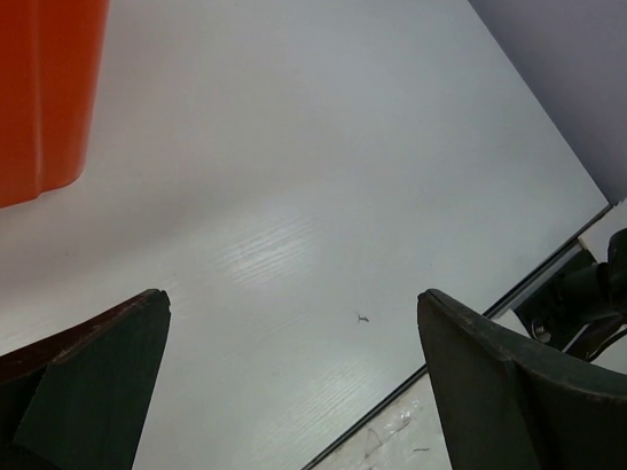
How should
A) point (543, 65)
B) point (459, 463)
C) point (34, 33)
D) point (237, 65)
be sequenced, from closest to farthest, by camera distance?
point (459, 463) → point (34, 33) → point (237, 65) → point (543, 65)

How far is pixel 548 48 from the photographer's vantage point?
76.3cm

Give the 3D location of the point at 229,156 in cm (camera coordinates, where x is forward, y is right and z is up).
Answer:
(43.8, -8.2, 7.7)

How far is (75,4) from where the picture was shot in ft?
0.673

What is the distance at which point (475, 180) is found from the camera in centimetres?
59.3

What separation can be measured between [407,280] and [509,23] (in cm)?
58.6

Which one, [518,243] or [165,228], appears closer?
[165,228]

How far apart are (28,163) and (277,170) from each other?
0.224m

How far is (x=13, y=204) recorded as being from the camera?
0.334m

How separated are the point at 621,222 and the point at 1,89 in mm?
807

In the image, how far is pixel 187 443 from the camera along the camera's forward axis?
330 millimetres

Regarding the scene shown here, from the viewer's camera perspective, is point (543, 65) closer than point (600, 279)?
No

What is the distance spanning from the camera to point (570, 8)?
0.719m

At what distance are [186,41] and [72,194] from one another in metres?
0.209

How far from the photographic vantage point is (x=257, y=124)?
46.8cm

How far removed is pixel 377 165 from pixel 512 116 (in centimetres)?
30.6

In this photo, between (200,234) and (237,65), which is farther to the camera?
(237,65)

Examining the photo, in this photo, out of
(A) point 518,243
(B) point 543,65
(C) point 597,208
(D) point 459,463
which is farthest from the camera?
(B) point 543,65

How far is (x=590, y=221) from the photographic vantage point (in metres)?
0.684

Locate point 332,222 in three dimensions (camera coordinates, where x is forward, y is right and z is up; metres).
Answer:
(0.464, 0.020, 0.012)

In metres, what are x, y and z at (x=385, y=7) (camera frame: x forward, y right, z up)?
(0.649, 0.105, 0.329)

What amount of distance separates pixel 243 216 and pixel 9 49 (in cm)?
23.8

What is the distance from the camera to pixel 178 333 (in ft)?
1.168
